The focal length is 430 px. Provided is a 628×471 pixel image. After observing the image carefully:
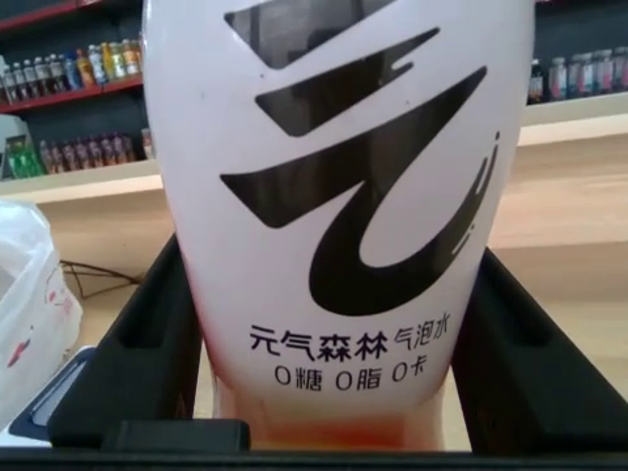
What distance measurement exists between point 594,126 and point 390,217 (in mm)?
448

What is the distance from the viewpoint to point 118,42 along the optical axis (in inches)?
78.10

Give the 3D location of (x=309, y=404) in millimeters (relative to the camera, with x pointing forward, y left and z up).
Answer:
(83, 1, -33)

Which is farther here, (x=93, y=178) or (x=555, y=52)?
(x=555, y=52)

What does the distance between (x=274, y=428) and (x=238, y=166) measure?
0.057 meters

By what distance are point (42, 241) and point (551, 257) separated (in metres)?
0.597

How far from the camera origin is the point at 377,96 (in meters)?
0.056

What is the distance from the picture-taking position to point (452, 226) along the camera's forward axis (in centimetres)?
7.0

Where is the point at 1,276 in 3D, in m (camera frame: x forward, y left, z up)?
(0.525, 0.402, -0.053)

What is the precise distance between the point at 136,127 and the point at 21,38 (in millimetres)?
720

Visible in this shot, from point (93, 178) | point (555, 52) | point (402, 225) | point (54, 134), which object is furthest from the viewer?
point (54, 134)

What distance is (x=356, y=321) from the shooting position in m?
0.073

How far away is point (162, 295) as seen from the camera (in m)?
0.091

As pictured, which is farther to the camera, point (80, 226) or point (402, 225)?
point (80, 226)

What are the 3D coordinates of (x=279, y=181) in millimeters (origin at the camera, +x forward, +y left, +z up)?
(61, 5, 8)

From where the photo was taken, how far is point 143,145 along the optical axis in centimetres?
211.7

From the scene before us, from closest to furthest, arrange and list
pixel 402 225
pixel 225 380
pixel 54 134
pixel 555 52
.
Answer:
1. pixel 402 225
2. pixel 225 380
3. pixel 555 52
4. pixel 54 134

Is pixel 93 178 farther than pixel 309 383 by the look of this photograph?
Yes

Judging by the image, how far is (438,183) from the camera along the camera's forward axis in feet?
0.211

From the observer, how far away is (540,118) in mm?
463

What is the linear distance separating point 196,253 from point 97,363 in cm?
2.6

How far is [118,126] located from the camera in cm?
209.6
